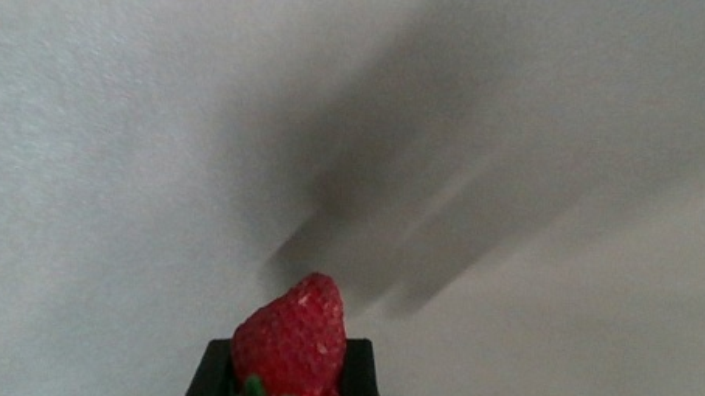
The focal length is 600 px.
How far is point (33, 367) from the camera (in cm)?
19.3
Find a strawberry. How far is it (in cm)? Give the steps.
Location: (289, 348)
Opposite edges: (232, 354), (343, 354)
Size in pixels = 343 - 232 = 111 px
Real size ~ 2.8 cm
Depth = focal length * real size / size in pixels = 600 * 2.8 / 111 = 15.1 cm
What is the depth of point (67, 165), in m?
0.163
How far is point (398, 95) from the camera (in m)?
0.154
